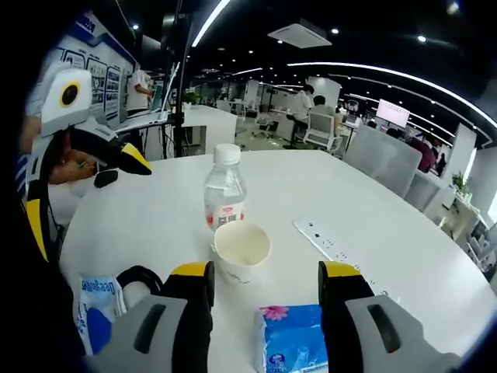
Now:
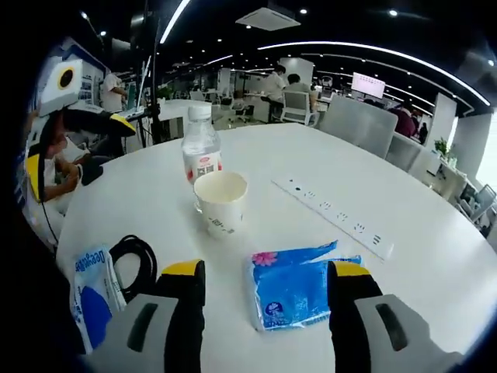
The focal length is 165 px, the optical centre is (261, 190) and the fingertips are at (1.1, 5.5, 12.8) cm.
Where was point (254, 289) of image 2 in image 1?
[263, 346]
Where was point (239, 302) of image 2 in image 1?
[246, 349]
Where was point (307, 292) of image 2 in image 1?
[310, 347]
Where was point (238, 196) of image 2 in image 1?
[260, 260]
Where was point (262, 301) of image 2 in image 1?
[268, 353]
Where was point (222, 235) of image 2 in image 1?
[237, 283]
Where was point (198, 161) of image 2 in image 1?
[220, 209]
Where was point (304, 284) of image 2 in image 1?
[308, 340]
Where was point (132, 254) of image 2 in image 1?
[141, 283]
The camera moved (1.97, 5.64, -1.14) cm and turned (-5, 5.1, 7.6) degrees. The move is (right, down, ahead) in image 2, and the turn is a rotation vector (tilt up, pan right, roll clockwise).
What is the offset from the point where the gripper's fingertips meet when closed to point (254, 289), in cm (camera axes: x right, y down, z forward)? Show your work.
Same point in image 1: (263, 346)
Lens distortion: too large to triangulate
Depth by eye ≈ 16.5 cm
Right of the camera ≈ -0.7 cm
Down from the camera ≈ 11.4 cm
From the fingertips = (right, down, depth) − fingertips = (-0.7, 11.4, 16.5) − (1.1, 5.5, 12.8) = (-1.8, 5.9, 3.7) cm
Is that point where the fingertips would close? no
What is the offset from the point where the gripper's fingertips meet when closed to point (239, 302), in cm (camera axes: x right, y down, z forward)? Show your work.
Same point in image 1: (246, 349)
Lens distortion: too large to triangulate
Depth by eye ≈ 16.2 cm
Right of the camera ≈ -2.6 cm
Down from the camera ≈ 13.4 cm
From the fingertips = (right, down, depth) − fingertips = (-2.6, 13.4, 16.2) − (1.1, 5.5, 12.8) = (-3.7, 7.9, 3.4) cm
Is that point where the fingertips would close? no
